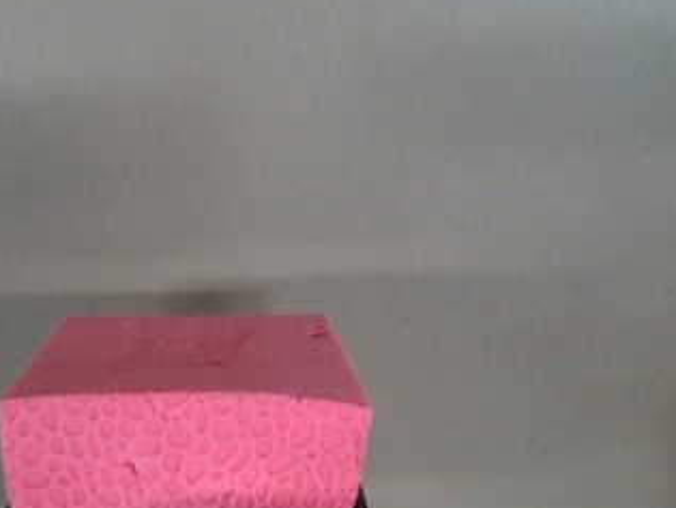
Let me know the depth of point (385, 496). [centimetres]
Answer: 25 cm
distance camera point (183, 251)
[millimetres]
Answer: 225 mm
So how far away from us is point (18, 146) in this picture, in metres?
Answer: 0.21 m
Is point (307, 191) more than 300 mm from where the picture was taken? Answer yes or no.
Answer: no
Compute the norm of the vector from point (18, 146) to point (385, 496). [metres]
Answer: 0.15 m
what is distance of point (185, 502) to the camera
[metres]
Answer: 0.14 m
